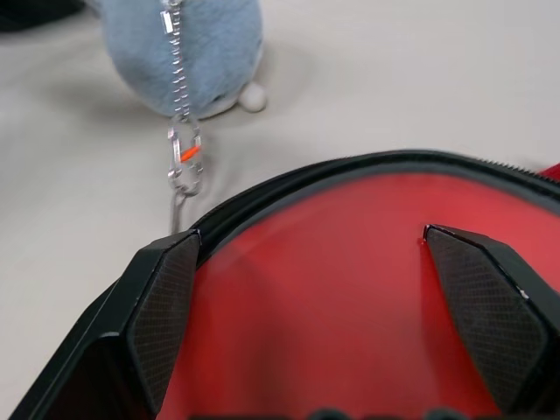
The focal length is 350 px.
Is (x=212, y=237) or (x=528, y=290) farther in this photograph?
(x=212, y=237)

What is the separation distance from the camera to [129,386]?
0.062 meters

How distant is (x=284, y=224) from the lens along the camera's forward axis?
0.368 feet

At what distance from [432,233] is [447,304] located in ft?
0.068

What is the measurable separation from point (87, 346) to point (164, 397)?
0.031 metres

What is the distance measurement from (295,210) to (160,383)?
64 mm

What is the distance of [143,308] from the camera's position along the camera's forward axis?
0.063 meters

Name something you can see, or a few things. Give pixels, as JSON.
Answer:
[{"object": "metal chain", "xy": [180, 132]}, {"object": "red paddle", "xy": [351, 290]}]

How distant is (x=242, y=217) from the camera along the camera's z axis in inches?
4.35

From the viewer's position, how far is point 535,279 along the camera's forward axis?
2.64 inches

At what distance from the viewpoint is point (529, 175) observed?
0.397 ft

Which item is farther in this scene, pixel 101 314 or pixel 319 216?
pixel 319 216

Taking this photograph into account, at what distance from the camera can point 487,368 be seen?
0.073 meters

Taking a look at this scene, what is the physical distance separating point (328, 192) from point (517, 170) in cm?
7.0

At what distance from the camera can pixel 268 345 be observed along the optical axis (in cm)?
8.9

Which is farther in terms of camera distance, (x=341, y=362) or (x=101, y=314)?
(x=341, y=362)

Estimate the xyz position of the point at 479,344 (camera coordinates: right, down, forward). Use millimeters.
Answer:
(45, 30, 76)

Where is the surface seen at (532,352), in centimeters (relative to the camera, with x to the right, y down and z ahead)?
(4.6, 2.5, 6.1)
